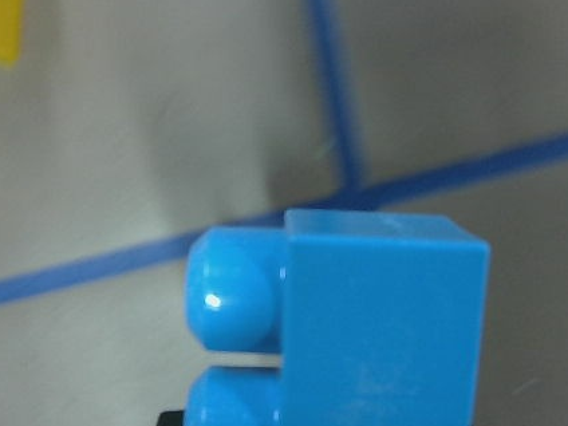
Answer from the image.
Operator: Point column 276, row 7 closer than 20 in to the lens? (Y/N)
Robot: Y
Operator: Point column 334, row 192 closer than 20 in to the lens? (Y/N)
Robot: Y
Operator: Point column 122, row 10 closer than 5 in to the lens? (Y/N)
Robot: N
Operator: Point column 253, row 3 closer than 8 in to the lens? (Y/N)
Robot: N
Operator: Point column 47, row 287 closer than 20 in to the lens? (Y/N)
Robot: Y
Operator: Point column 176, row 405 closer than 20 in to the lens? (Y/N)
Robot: Y
